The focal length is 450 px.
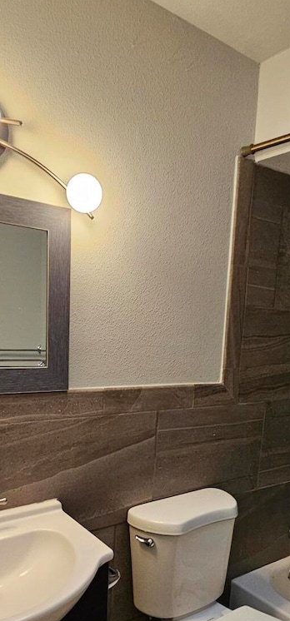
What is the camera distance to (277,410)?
1.98 metres

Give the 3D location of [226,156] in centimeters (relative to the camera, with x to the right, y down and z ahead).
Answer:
(29, -53, 179)

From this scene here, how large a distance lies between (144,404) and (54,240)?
0.61 meters

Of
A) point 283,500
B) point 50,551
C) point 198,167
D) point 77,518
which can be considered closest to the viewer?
point 50,551

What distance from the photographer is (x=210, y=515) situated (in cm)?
146

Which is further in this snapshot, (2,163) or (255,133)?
(255,133)

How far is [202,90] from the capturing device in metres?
1.72

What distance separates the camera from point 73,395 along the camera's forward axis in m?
1.38

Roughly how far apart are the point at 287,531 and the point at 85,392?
1374 mm

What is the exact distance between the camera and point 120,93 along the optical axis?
60.4 inches

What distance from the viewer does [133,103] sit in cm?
156

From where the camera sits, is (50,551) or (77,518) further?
(77,518)

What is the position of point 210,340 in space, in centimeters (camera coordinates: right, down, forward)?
(25, 13, 175)

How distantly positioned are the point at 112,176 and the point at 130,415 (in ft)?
2.48

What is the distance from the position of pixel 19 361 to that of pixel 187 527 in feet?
2.51

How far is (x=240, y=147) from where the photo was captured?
183 centimetres

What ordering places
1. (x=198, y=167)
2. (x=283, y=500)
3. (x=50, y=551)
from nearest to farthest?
(x=50, y=551), (x=198, y=167), (x=283, y=500)

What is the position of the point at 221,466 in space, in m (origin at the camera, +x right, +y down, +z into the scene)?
(0.31, 0.65, 1.77)

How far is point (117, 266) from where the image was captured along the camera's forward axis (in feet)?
4.92

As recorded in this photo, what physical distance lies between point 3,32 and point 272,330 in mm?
1345

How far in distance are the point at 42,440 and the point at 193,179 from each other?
3.39ft

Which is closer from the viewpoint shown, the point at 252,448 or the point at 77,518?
the point at 77,518

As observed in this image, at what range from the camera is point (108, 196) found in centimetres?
149
